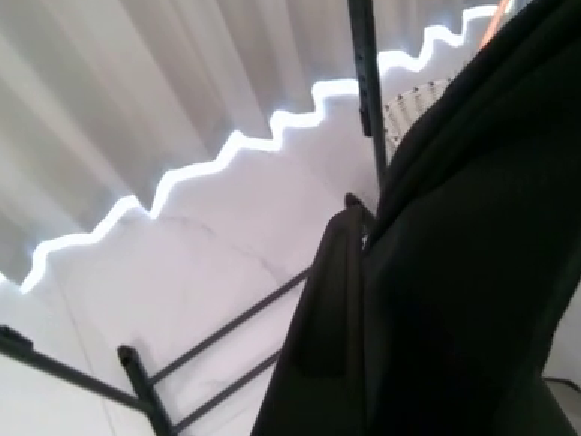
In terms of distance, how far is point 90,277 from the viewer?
141.9 centimetres

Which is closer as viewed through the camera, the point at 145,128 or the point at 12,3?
the point at 12,3

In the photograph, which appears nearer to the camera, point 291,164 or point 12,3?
point 12,3

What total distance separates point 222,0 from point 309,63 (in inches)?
14.67

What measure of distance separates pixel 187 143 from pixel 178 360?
2.021ft

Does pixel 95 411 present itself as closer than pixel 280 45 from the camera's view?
Yes

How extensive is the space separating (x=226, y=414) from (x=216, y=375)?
0.100 m

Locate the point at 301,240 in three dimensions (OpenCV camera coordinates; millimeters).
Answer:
(35, 63, 1359)

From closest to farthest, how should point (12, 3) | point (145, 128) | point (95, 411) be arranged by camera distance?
point (12, 3) → point (95, 411) → point (145, 128)

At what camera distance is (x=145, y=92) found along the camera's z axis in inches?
50.77

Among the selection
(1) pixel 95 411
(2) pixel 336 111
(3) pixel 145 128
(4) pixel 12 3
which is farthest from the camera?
(2) pixel 336 111

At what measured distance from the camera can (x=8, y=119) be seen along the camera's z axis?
1172 millimetres

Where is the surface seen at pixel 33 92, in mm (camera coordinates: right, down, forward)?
(-561, -276, 1154)

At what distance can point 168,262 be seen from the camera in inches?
55.10

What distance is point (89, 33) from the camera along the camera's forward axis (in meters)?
1.118

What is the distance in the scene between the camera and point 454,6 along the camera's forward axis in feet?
5.386

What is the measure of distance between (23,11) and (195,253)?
67.8 centimetres

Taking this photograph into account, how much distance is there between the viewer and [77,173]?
1.367m

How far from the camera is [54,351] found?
1.308 meters

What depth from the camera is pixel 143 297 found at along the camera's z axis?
4.450 ft

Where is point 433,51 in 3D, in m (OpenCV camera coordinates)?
(0.503, -0.582, 1.694)

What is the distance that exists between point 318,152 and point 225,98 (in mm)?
314

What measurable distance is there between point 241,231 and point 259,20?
1.849ft
